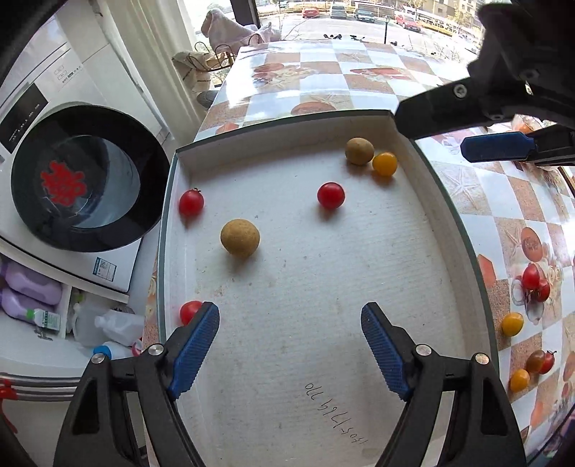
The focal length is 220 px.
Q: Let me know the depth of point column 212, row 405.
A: Roughly 0.122 meters.
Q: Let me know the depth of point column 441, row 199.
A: Roughly 0.132 meters.
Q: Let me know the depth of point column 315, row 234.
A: Roughly 0.161 meters.
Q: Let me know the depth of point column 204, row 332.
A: Roughly 0.093 meters.
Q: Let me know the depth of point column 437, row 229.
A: Roughly 0.143 meters.
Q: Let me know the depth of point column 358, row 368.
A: Roughly 0.122 meters.
